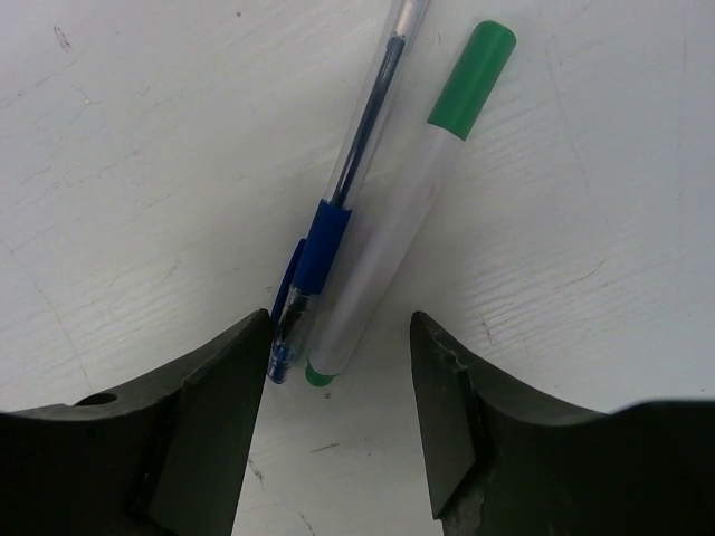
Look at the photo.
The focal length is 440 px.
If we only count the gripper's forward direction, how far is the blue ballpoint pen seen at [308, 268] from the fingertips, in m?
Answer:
0.009m.
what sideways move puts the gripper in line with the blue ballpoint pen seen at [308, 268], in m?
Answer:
Left by 0.009m.
